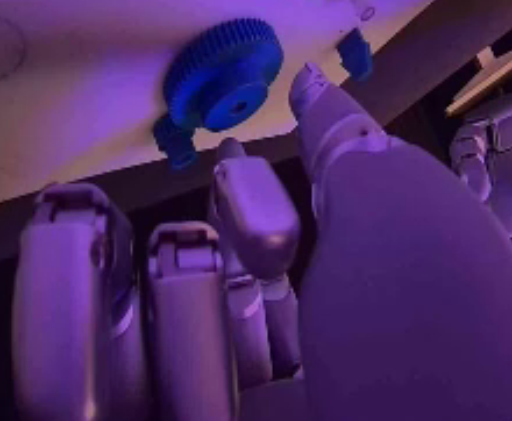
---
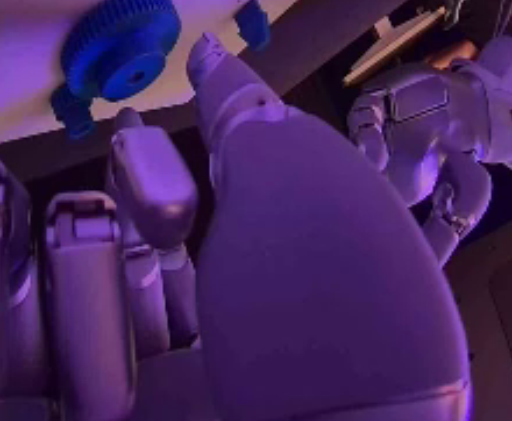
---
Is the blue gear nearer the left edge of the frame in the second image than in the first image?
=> yes
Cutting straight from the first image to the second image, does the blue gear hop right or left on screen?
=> left
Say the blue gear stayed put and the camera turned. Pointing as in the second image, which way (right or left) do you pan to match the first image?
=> left
